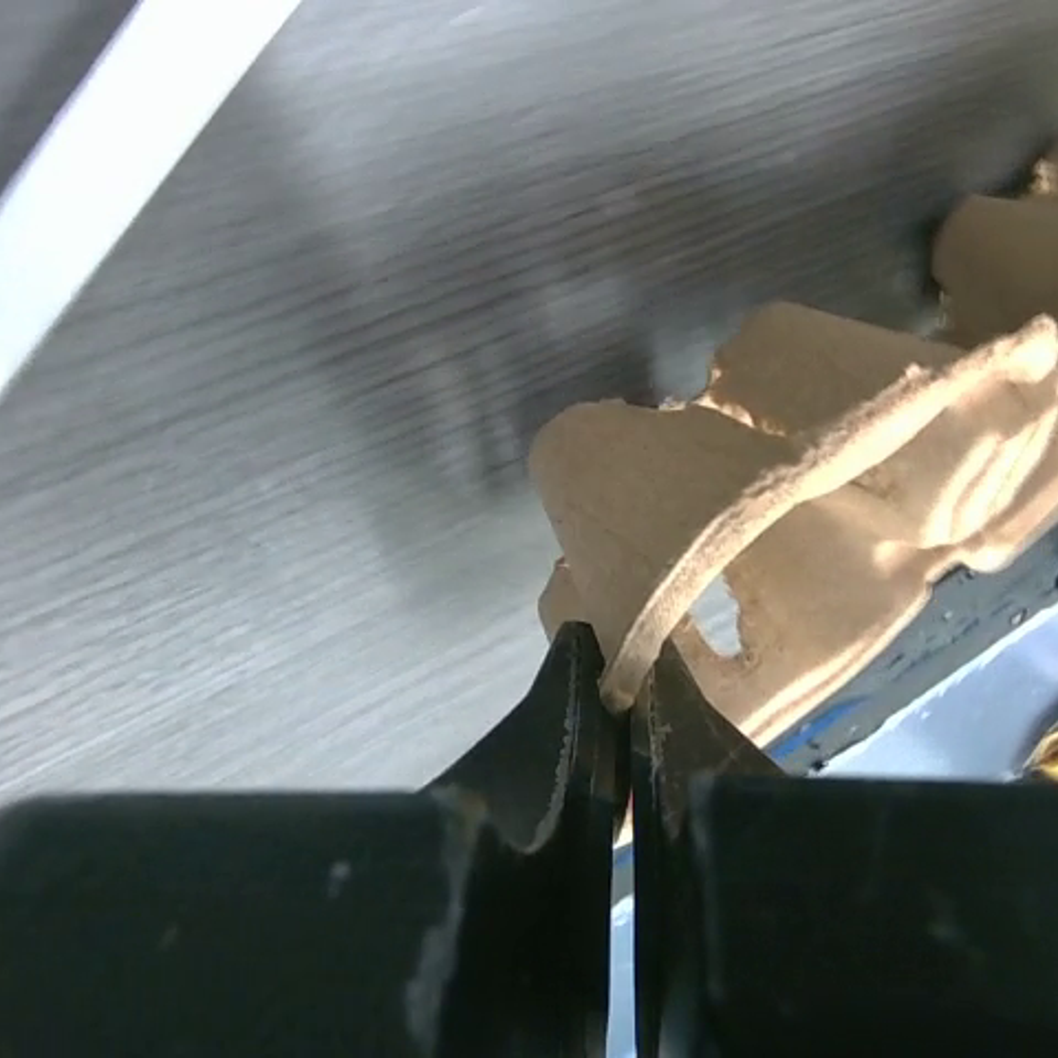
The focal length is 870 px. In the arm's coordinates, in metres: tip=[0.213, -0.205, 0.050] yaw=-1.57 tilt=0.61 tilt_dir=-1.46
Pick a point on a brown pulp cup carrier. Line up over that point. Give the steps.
Brown pulp cup carrier: at (847, 461)
Where the gripper would land: (499, 500)
Offset right in the image ≈ 0.026 m
Offset up in the image ≈ 0.041 m
Image right, in the arm's axes = (cos(yaw), sin(yaw)) = (cos(-1.57), sin(-1.57)) = (0.001, -1.000)
Image up, in the arm's axes = (-sin(yaw), cos(yaw)) = (1.000, 0.001)
Move = offset right × image right + offset up × image up = 0.026 × (0.001, -1.000) + 0.041 × (1.000, 0.001) = (0.041, -0.026) m
Goal = tip + move = (0.213, -0.205) + (0.041, -0.026) = (0.254, -0.231) m
Length of the move = √(0.041² + (-0.026)²) = 0.049 m
Already lined up (within 0.02 m)? 0.049 ≥ 0.02, so no
